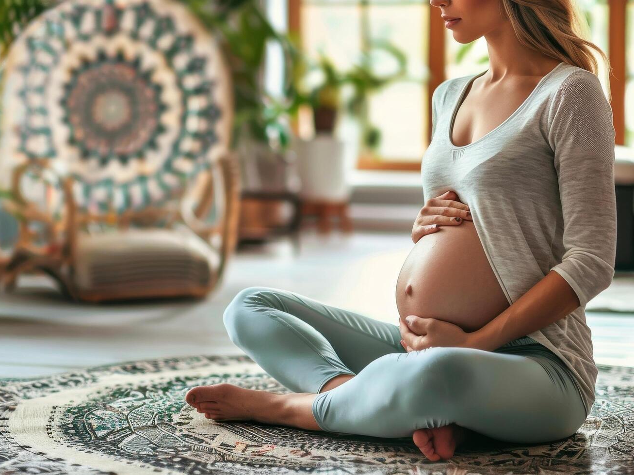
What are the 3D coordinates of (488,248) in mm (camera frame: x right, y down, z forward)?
(273, 18, 1511)

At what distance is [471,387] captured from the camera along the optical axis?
140 cm

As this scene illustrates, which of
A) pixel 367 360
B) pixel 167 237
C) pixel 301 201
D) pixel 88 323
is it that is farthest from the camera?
pixel 301 201

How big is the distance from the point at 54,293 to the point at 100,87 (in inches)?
34.8

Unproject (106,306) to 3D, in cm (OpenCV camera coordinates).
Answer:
(-76, 25, 333)

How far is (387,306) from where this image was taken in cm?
330

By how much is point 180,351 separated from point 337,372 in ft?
3.07

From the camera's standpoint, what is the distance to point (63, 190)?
3361 mm

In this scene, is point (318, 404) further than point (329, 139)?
No

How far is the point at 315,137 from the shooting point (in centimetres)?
588

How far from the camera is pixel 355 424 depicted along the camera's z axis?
1.51 meters

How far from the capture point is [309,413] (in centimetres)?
160

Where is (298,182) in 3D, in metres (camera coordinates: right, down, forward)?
(-0.12, -0.34, 5.86)

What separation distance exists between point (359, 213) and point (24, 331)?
3.68 metres

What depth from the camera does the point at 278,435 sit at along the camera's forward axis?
1630 mm

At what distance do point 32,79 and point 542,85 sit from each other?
2748mm

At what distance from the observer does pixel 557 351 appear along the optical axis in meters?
1.51

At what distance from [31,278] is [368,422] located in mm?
2866

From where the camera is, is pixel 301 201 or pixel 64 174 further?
pixel 301 201

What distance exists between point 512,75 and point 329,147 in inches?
167

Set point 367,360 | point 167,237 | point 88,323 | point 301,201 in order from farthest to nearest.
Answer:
point 301,201 > point 167,237 > point 88,323 > point 367,360

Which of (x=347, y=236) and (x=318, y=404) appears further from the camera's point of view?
(x=347, y=236)

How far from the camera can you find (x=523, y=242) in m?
1.50
